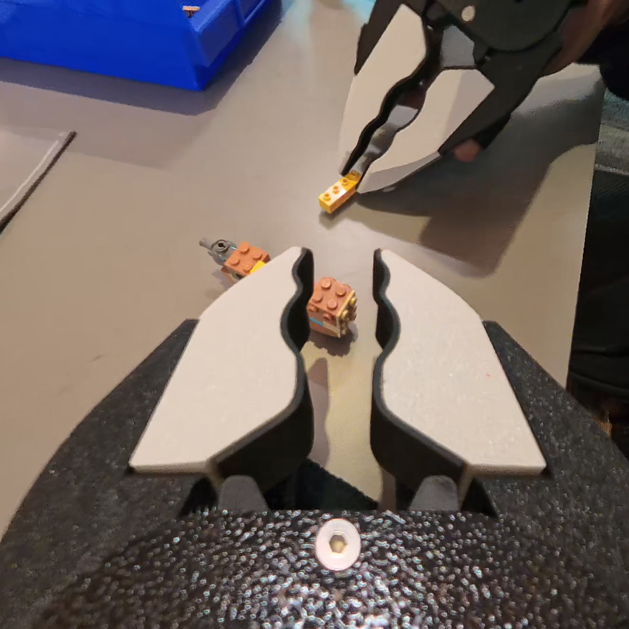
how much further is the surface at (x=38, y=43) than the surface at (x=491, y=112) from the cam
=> By about 13.6 cm.
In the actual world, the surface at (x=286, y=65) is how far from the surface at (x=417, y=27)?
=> About 17.1 cm.
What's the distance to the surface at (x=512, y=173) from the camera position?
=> 24.4 cm from the camera.
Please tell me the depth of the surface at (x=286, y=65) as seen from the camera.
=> Roughly 31.9 cm.
